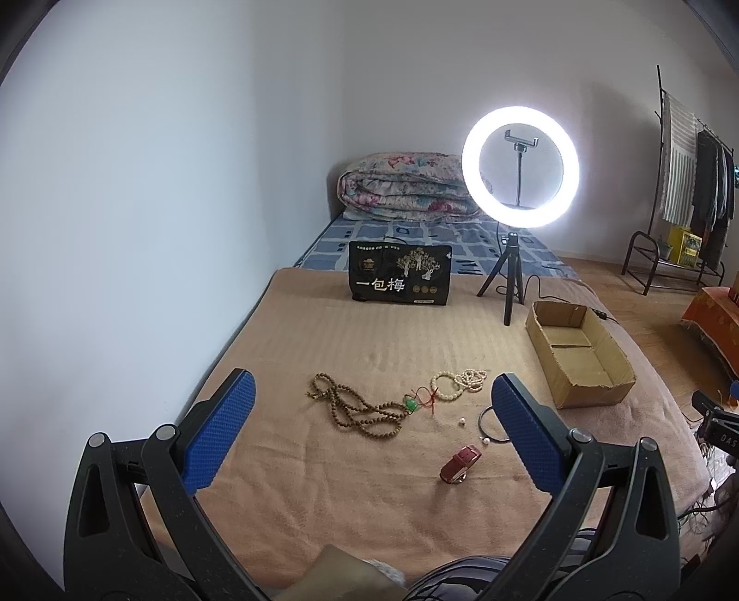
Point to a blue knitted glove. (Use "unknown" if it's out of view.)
unknown

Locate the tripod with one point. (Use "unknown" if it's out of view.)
(520, 167)

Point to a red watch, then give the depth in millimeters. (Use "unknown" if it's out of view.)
(460, 463), 277 millimeters

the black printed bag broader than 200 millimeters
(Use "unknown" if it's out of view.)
no

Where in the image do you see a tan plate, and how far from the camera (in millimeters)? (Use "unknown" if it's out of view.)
unknown

